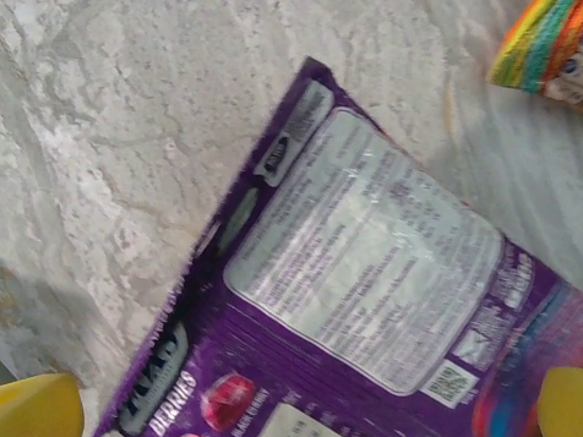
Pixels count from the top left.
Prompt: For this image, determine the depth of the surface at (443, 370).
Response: 13.0 centimeters

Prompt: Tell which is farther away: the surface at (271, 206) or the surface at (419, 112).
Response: the surface at (419, 112)

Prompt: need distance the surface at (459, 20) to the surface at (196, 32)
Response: 8.5 centimeters

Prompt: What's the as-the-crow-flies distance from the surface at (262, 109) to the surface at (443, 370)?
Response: 9.7 centimeters

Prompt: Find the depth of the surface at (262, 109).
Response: 15.8 centimeters

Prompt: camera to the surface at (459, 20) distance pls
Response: 15.3 centimeters

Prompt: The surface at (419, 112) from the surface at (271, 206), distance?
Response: 6.7 centimeters

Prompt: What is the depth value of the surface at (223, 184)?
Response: 16.3 centimeters

